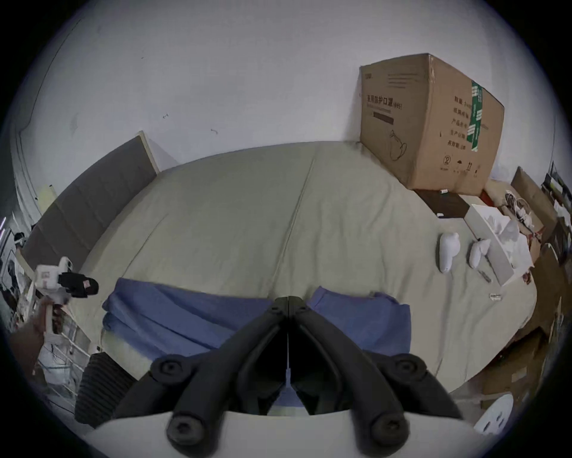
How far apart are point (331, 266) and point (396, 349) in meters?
0.200

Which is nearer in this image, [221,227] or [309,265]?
[309,265]

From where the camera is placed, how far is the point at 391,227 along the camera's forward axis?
1.243 feet

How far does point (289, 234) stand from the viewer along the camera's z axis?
0.398 metres

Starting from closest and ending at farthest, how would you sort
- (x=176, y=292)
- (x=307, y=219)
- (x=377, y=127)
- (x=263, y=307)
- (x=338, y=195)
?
(x=263, y=307)
(x=176, y=292)
(x=307, y=219)
(x=338, y=195)
(x=377, y=127)

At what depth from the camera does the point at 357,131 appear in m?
0.896

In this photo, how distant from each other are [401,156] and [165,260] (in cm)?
86.2

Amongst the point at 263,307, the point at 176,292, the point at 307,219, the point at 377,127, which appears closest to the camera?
the point at 263,307

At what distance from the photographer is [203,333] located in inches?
9.54

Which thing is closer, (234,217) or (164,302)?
(164,302)

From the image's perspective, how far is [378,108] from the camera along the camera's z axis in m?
0.597

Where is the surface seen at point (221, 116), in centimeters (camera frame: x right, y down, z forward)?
(-39.2, -69.0, 83.9)

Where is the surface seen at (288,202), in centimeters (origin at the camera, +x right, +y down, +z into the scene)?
(0.7, -8.0, 49.4)

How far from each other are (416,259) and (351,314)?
0.213 metres

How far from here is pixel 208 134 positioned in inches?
36.06

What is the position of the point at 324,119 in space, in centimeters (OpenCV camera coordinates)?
(23.3, -65.6, 86.0)

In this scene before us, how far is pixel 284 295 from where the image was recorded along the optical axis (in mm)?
290

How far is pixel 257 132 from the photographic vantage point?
925mm

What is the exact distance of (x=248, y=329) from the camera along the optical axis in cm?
7.1

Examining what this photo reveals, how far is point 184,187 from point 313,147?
0.698 metres

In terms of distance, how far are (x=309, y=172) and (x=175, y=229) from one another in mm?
518

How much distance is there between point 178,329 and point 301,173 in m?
0.620

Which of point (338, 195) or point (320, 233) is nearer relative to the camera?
point (320, 233)
